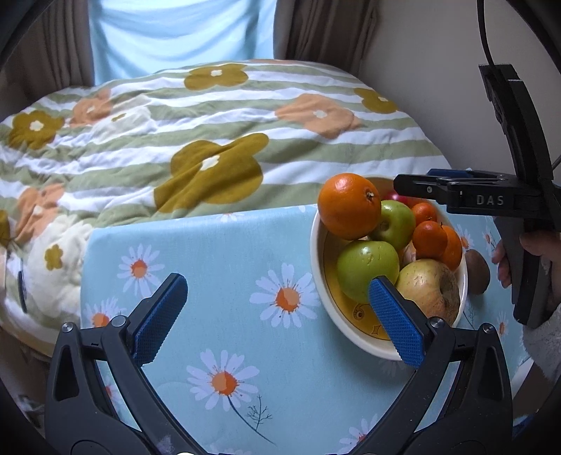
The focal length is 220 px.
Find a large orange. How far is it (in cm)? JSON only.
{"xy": [349, 206], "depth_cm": 15.7}
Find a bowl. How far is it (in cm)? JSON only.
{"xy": [355, 320], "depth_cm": 16.9}
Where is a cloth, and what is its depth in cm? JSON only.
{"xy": [302, 387], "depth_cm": 13.8}
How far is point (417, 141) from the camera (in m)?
0.631
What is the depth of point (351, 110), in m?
0.723
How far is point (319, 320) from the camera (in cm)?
17.4
